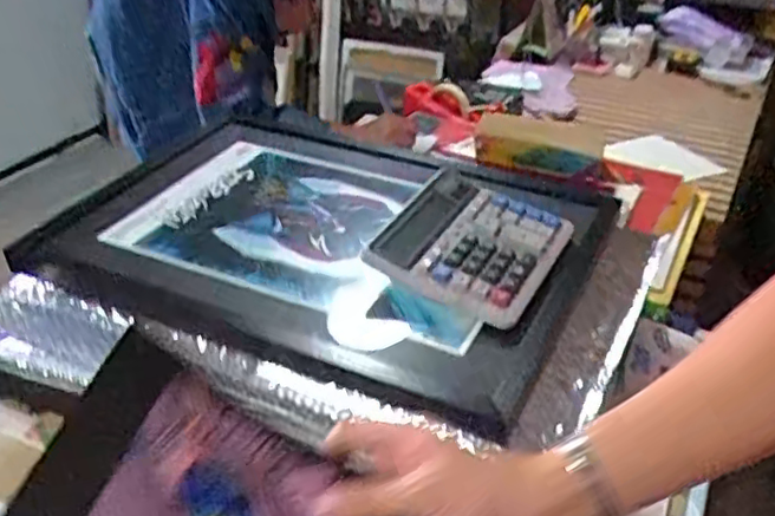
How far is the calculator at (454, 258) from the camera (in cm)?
76.6
